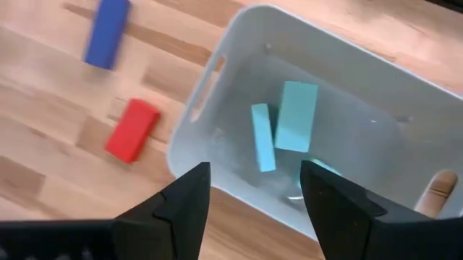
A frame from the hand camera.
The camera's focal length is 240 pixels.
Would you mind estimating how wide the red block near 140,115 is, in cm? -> 3.2 cm.
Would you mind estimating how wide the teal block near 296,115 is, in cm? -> 3.0 cm.
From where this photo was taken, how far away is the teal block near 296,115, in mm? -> 206 mm.
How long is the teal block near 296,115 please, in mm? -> 60 mm.
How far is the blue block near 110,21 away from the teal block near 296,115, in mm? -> 208 mm.
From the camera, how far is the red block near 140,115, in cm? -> 23.5 cm.
